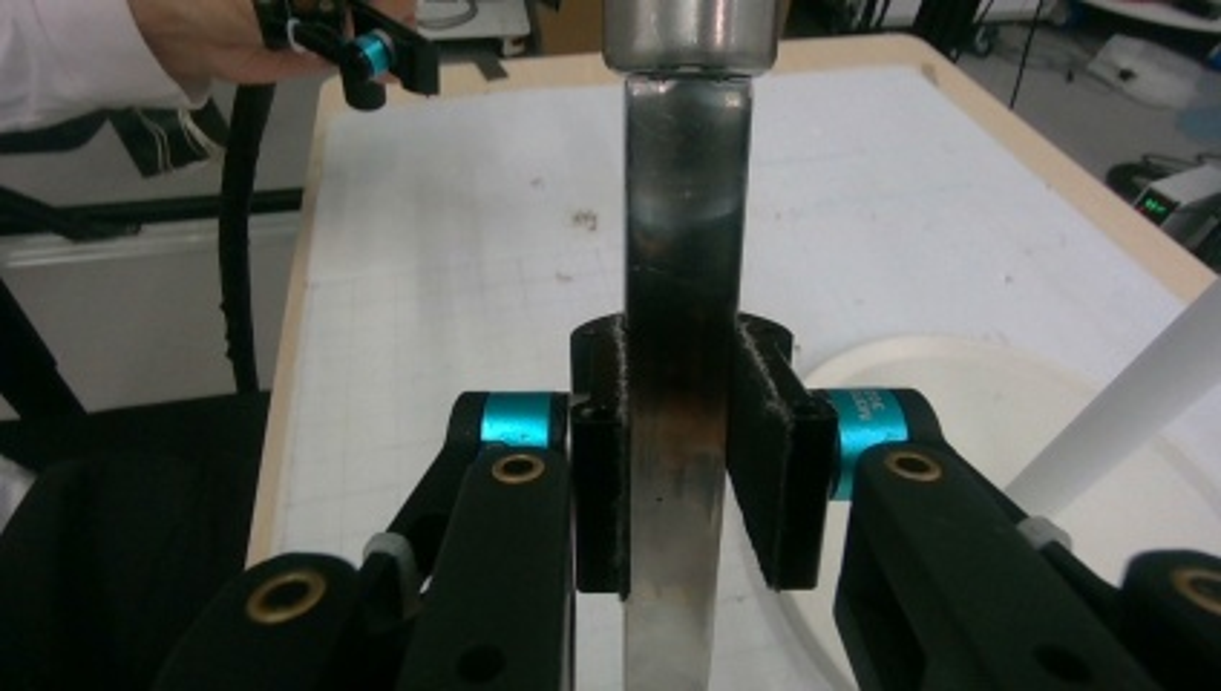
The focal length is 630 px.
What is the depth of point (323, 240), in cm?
38.5
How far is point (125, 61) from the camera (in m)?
0.32
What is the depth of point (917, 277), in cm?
37.7
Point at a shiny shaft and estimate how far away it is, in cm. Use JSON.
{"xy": [689, 113], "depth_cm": 7.8}
